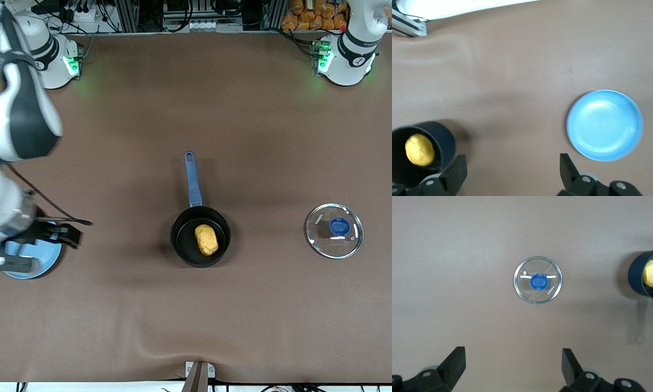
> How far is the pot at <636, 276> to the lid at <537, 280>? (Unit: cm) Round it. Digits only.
33
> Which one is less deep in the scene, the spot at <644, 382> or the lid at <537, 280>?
lid at <537, 280>
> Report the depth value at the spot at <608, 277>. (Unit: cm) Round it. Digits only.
59
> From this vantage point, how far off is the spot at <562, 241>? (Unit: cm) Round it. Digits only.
58
